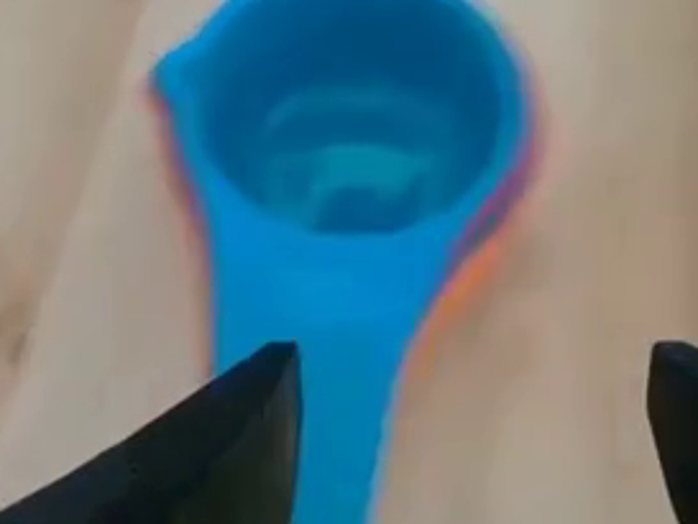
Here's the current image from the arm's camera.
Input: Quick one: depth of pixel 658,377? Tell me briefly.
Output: That's 102 mm.
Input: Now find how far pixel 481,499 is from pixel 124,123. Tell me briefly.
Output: About 143 mm apart.
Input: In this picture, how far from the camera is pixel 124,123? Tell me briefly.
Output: Depth: 242 mm.
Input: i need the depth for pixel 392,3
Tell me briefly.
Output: Looks like 189 mm.
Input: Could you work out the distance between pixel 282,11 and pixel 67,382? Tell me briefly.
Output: Close to 105 mm.
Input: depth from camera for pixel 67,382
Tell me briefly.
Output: 214 mm from the camera.
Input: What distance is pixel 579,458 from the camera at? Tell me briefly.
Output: 204 mm from the camera.
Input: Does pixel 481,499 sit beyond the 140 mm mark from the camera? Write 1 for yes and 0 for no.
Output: 1
